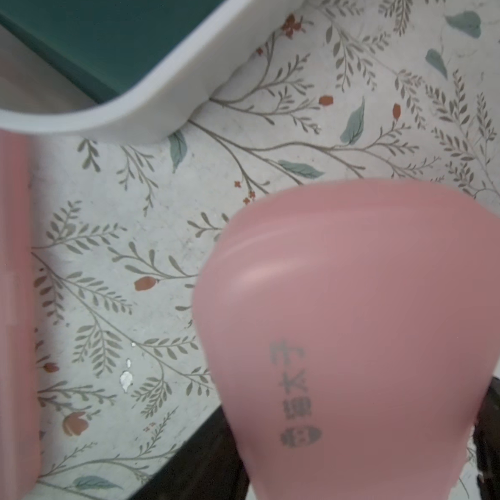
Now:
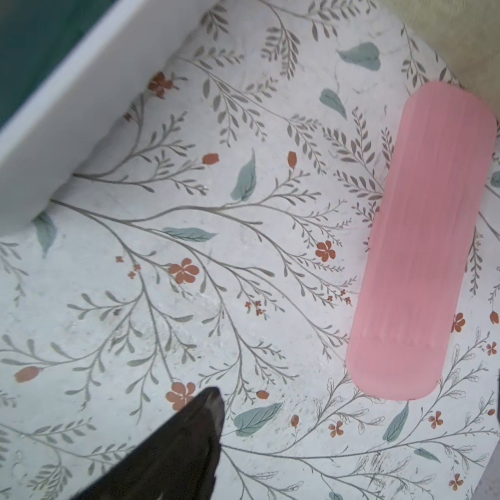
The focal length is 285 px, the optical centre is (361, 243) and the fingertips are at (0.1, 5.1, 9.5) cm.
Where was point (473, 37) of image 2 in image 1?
out of view
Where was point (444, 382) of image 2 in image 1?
out of view
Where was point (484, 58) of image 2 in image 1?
out of view
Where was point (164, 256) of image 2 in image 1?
[276, 187]
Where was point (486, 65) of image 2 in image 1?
out of view
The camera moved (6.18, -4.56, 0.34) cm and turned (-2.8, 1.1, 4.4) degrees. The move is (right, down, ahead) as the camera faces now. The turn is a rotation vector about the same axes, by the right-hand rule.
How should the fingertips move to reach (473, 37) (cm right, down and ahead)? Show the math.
In image 1: out of view, so can't triangulate
Depth ≈ 17.3 cm
Right of the camera ≈ 6.8 cm
Down from the camera ≈ -11.7 cm
From the fingertips = (right, down, depth) - fingertips = (6.8, -11.7, 17.3) - (0.1, 5.1, 9.5) = (6.7, -16.8, 7.8) cm
Between the fingers? no
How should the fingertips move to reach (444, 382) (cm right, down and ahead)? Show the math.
In image 1: out of view, so can't triangulate
Depth ≈ 24.5 cm
Right of the camera ≈ 7.2 cm
Down from the camera ≈ 11.2 cm
From the fingertips = (right, down, depth) - fingertips = (7.2, 11.2, 24.5) - (0.1, 5.1, 9.5) = (7.1, 6.1, 15.0) cm
Between the fingers? no
